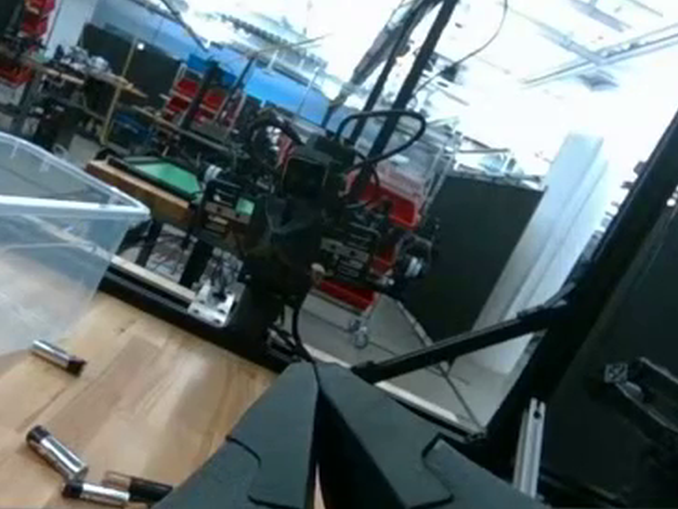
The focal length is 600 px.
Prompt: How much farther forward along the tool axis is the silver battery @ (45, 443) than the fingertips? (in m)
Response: 0.26

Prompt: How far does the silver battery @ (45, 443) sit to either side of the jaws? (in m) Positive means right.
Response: -0.16

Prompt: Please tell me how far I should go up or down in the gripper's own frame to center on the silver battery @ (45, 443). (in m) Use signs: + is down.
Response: 0.19

